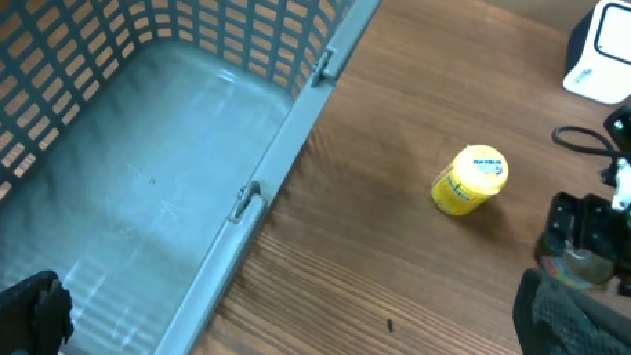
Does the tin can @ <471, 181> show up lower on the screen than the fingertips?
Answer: No
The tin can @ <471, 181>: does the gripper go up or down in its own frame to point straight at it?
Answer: Down
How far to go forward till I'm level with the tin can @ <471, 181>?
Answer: Approximately 334 mm
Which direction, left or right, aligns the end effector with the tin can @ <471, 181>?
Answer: Right
